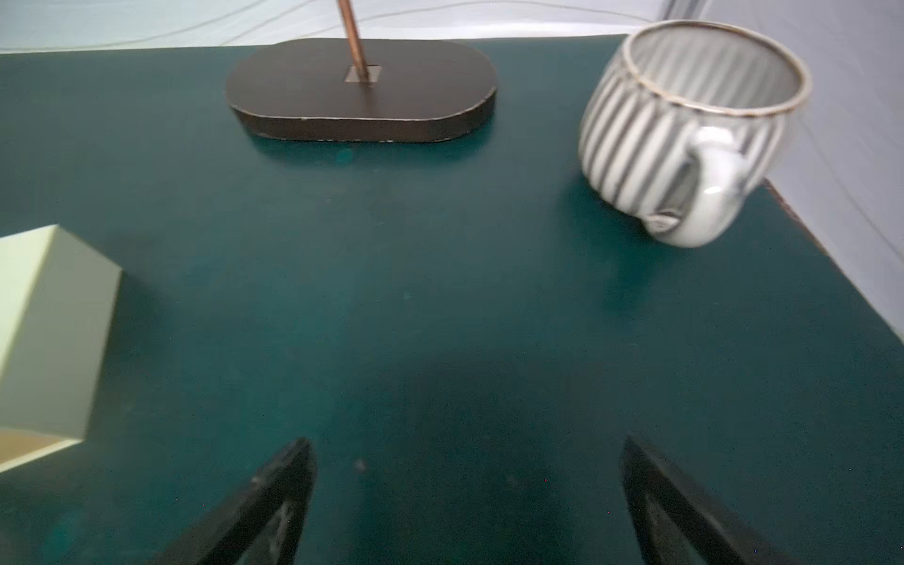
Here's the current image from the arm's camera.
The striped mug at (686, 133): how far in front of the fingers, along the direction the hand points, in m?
0.106 metres.
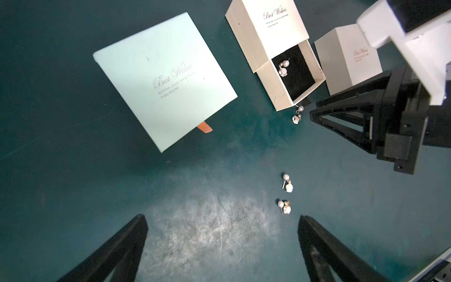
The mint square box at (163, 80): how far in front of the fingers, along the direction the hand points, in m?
0.079 metres.
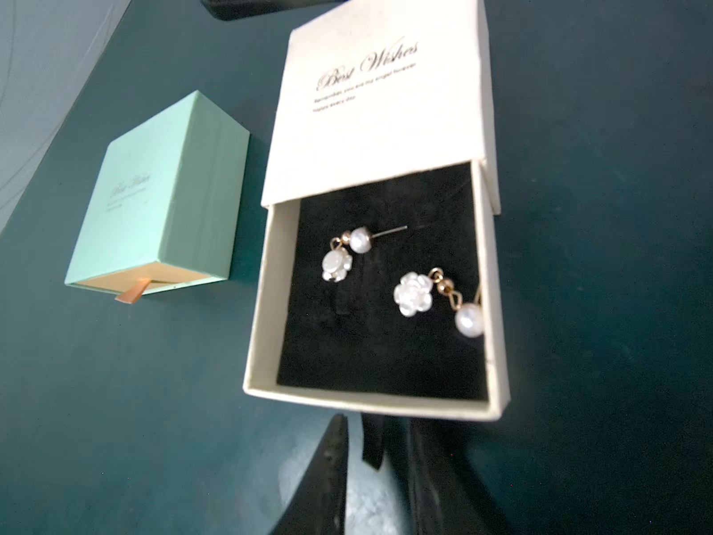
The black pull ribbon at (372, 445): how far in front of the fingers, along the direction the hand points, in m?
0.005 metres.
